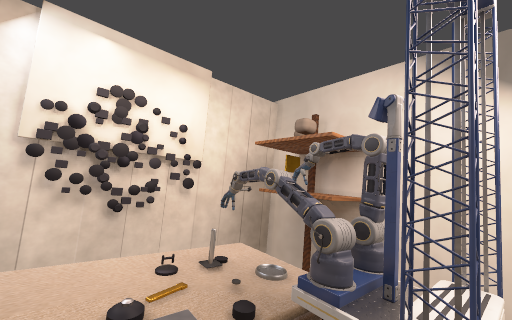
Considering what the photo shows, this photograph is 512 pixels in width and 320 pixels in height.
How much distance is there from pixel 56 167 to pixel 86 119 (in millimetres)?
394

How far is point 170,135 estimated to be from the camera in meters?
2.059

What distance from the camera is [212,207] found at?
2.397 metres

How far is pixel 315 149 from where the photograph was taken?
1.215 meters

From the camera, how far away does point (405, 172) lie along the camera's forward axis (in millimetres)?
519

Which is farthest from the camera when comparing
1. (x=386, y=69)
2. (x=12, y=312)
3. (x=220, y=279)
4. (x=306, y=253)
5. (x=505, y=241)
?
(x=306, y=253)

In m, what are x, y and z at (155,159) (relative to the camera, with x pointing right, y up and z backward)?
(-0.866, 0.004, -1.961)

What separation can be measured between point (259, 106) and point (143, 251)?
198.3 centimetres

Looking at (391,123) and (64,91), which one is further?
(64,91)

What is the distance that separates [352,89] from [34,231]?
281.1cm

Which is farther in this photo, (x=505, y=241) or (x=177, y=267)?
(x=505, y=241)

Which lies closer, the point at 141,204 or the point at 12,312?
the point at 12,312

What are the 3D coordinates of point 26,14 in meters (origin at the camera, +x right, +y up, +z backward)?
(-1.545, 0.980, -1.532)

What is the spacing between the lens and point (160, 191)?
81.24 inches

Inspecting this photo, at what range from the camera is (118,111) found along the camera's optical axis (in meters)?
1.782

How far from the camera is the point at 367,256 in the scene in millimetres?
897

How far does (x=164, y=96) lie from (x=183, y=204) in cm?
102.0

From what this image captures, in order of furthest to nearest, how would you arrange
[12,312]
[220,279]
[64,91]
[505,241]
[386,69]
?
[386,69] > [64,91] > [505,241] > [220,279] > [12,312]

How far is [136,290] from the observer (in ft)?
3.060

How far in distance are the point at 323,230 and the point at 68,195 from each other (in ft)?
5.971

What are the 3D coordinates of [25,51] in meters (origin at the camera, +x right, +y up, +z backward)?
(-1.545, 0.727, -1.526)

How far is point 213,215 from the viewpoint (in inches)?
94.58

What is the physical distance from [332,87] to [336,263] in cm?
211.1
